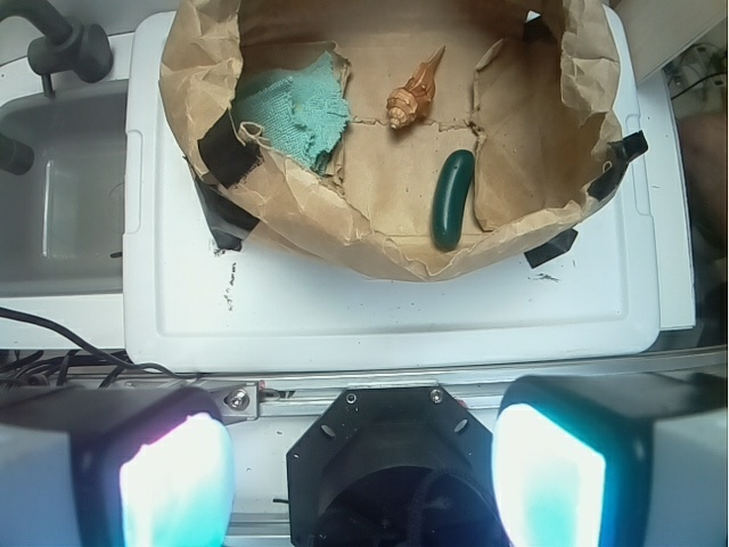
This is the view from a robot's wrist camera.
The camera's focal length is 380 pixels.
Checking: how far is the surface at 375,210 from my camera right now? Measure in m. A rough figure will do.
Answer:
approximately 0.28 m
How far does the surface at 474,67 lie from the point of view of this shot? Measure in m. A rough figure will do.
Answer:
approximately 0.27 m
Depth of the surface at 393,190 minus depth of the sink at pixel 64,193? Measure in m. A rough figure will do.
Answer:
approximately -0.07 m
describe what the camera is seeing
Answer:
An open bag on a white plastic surface next to a gray sink, holding a teal cloth, a spiral seashell and a dark green cucumber-like object, with the gripper's glowing fingers at the bottom.
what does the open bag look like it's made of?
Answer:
brown paper
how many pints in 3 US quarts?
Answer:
6 pints
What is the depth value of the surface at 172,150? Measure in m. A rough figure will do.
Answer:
approximately 0.29 m
